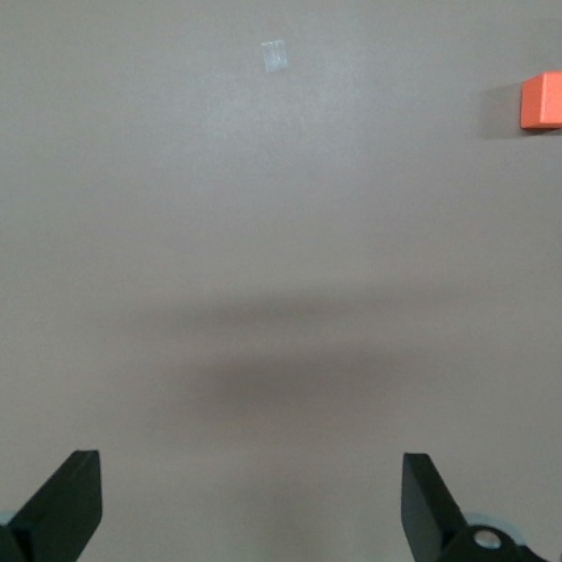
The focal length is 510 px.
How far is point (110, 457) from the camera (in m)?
0.62
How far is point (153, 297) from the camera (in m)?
0.59
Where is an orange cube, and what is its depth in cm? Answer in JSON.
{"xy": [556, 95], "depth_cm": 50.2}
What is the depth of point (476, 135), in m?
0.55
